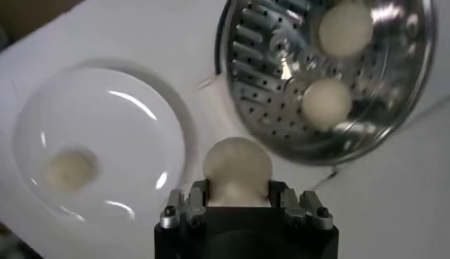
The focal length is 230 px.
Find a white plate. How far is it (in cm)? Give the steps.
Position in the image: (95, 110)
Endpoints: (15, 129), (182, 164)
Span in pixels = sqrt((182 - 15)**2 + (164 - 129)**2) = 171 px
Real span ~ 31.5 cm
Distance = focal length * real span / span in pixels = 230 * 31.5 / 171 = 42.4 cm
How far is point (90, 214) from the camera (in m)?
0.486
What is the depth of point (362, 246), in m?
0.632
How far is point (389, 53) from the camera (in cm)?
36.9
